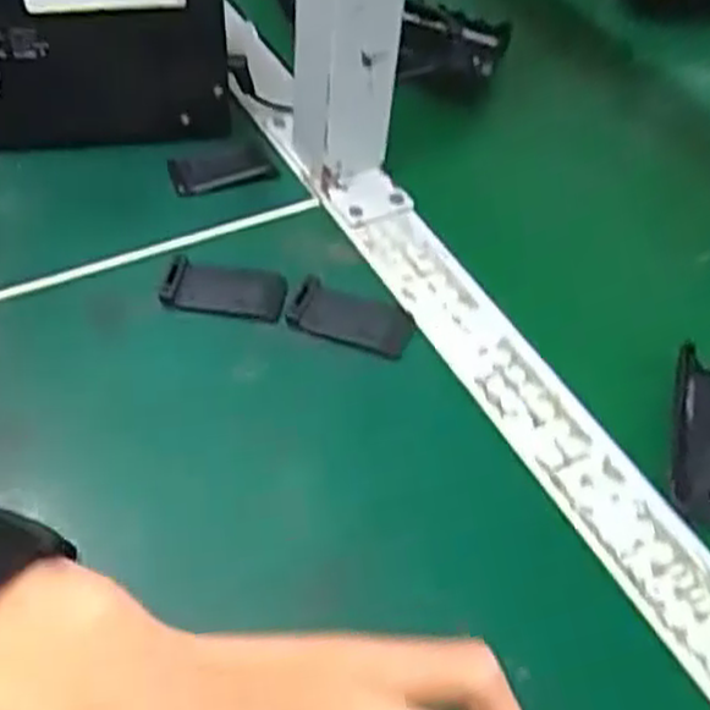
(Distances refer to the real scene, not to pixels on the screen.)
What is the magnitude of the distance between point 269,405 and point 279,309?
47mm

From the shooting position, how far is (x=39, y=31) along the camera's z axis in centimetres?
43.8

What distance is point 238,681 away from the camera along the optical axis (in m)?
0.240

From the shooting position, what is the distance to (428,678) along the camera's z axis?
244 mm

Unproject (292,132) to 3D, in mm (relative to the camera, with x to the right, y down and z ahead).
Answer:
(-36, -127, 524)

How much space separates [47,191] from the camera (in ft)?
1.535

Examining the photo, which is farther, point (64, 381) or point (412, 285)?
point (412, 285)

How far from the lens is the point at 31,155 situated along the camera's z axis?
486mm

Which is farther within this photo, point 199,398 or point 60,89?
point 60,89

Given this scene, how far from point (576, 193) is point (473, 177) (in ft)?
0.249

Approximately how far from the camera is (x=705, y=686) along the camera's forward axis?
32.9 centimetres

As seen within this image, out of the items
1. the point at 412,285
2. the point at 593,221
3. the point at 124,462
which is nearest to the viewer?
the point at 124,462

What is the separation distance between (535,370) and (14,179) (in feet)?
0.925

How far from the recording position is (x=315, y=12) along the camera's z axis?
476 millimetres

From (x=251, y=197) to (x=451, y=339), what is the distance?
0.133m

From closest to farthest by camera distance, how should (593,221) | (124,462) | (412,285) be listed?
(124,462) → (412,285) → (593,221)

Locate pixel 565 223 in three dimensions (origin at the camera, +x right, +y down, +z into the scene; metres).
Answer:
(0.146, -0.092, 0.639)

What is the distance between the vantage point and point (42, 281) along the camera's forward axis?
42.7 cm

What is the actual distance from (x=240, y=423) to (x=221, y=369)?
25 mm

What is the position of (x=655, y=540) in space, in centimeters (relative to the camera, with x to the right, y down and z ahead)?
(11.8, 7.3, 36.5)

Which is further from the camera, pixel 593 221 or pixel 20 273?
pixel 593 221

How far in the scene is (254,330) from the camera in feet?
1.367

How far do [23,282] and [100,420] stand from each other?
77 millimetres
